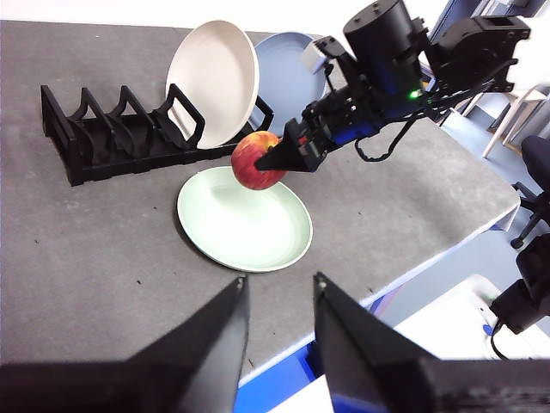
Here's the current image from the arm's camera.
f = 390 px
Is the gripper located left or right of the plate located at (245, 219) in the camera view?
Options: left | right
right
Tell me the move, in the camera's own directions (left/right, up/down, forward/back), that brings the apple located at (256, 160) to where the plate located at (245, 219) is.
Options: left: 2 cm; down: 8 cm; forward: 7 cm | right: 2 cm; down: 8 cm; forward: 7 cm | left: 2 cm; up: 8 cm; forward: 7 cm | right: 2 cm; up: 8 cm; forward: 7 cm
left: 2 cm; down: 8 cm; forward: 7 cm
